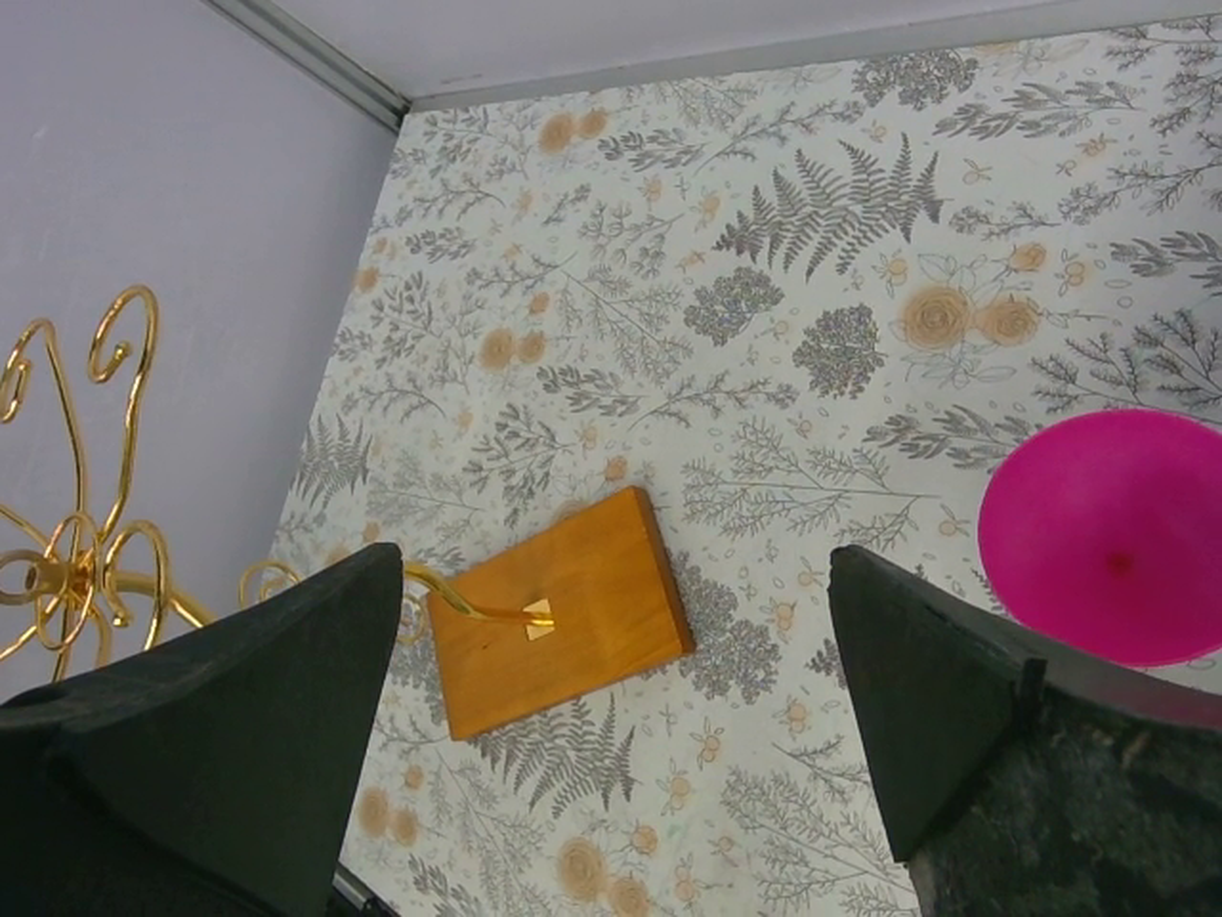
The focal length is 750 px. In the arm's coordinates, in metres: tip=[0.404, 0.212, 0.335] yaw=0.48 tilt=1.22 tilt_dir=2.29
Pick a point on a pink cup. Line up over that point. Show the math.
Pink cup: pixel (1114, 488)
Going straight down, the gripper lands at: (947, 632)
Error right in the image ≈ 0.088 m
Error up in the image ≈ 0.043 m
Image right, in the arm's axes = (cos(yaw), sin(yaw)) = (cos(0.48), sin(0.48)) = (0.887, 0.462)
Image up, in the arm's axes = (-sin(yaw), cos(yaw)) = (-0.462, 0.887)
Move = error right × image right + error up × image up = 0.088 × (0.887, 0.462) + 0.043 × (-0.462, 0.887) = (0.058, 0.079) m
Target = tip + move = (0.404, 0.212) + (0.058, 0.079) = (0.462, 0.291) m
Length of the move = √(0.058² + 0.079²) = 0.098 m
Lined up before the move (within 0.02 m)? 0.098 ≥ 0.02, so no
